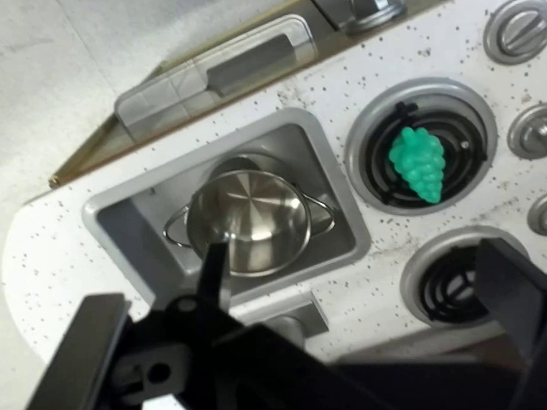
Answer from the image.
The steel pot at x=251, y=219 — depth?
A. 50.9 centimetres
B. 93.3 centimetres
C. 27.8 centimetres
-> A.
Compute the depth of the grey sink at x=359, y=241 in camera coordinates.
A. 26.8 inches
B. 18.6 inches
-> B.
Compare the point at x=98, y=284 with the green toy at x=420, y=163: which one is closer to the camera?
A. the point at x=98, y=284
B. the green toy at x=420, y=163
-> B.
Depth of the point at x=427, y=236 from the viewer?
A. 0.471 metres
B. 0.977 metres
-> A.
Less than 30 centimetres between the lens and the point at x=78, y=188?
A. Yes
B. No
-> B.
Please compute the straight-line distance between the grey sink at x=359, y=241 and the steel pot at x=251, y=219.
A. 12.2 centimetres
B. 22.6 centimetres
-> A.
